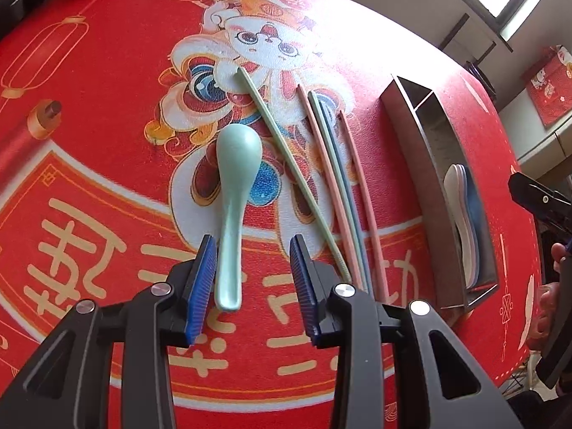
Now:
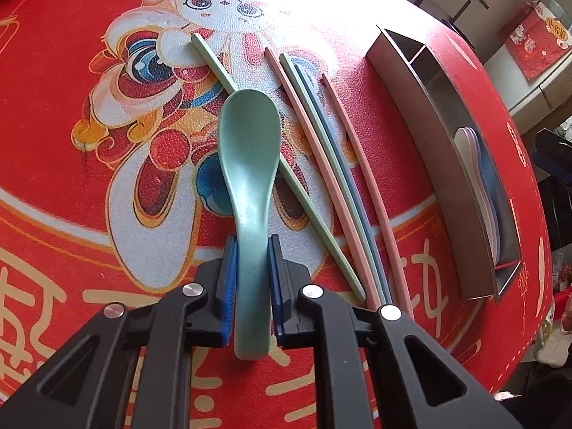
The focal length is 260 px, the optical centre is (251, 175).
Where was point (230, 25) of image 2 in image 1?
[271, 61]
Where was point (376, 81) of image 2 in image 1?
[385, 119]
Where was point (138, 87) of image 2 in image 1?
[199, 103]
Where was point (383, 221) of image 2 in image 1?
[372, 229]
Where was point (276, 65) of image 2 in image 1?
[305, 100]
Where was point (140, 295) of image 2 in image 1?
[188, 252]
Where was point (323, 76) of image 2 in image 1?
[340, 113]
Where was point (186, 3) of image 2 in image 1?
[237, 36]
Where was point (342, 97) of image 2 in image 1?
[353, 130]
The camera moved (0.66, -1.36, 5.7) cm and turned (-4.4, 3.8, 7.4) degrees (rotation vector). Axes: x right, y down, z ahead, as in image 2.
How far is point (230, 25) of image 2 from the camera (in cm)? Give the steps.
Same point in image 1: (271, 61)
Lens distortion: too large to triangulate
Depth ≈ 20.8 cm
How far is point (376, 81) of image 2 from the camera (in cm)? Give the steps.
Same point in image 1: (385, 119)
Lens distortion: too large to triangulate
Depth ≈ 22.8 cm
